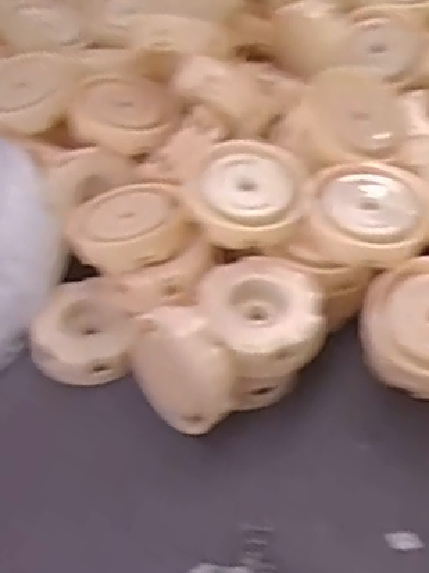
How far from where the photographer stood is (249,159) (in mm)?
445

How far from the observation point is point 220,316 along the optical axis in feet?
1.359

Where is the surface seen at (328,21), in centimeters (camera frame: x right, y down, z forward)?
(7.5, -17.6, 52.6)

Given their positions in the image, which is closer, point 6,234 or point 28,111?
point 6,234

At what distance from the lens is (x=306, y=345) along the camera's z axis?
1.328 ft

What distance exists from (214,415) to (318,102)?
0.199 m

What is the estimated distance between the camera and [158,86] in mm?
504

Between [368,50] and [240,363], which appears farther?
[368,50]

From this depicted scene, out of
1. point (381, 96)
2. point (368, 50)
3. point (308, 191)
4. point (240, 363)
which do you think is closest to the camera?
point (240, 363)

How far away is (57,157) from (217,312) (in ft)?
0.532

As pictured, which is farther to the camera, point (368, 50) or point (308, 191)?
point (368, 50)

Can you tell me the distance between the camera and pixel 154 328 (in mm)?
410

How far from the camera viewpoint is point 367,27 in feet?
1.845

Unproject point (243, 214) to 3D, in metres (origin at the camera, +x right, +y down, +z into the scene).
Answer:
(0.016, -0.039, 0.426)

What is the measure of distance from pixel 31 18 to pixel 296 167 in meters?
0.269

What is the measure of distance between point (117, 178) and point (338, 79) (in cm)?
14.6

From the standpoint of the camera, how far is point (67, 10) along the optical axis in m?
0.599

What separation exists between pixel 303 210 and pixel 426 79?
16.5 cm

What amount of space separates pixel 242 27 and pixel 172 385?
26.9cm

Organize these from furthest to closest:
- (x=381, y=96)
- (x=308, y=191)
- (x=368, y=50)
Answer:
1. (x=368, y=50)
2. (x=381, y=96)
3. (x=308, y=191)

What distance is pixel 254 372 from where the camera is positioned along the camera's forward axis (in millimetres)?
398

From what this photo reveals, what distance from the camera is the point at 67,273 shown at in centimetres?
46.8

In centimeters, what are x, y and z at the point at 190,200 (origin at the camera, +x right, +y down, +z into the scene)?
(-1.3, -4.8, 43.9)
